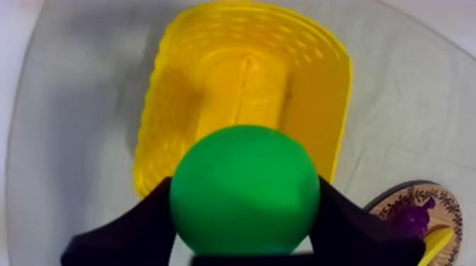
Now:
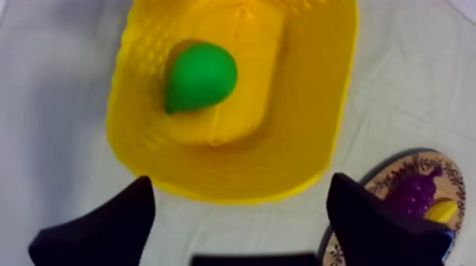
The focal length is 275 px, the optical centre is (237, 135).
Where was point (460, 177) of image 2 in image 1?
[456, 205]
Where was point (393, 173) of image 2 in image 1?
[389, 206]
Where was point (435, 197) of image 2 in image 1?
[432, 225]
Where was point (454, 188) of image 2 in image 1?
[450, 215]
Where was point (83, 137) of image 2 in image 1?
[104, 173]
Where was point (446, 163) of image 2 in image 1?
[442, 192]
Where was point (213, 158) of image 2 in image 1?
hidden
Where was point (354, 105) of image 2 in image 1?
[352, 144]
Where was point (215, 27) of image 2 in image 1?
[224, 76]
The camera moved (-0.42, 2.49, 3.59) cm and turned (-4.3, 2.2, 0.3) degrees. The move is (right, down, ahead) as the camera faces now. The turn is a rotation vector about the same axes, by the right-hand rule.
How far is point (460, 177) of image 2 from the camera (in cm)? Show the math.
Same point in image 1: (456, 205)
Lens distortion: too large to triangulate
Depth by eye ~ 37.5 cm
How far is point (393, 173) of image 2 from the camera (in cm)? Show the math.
Same point in image 1: (389, 206)
Lens distortion: too large to triangulate
Depth by eye ~ 35.1 cm
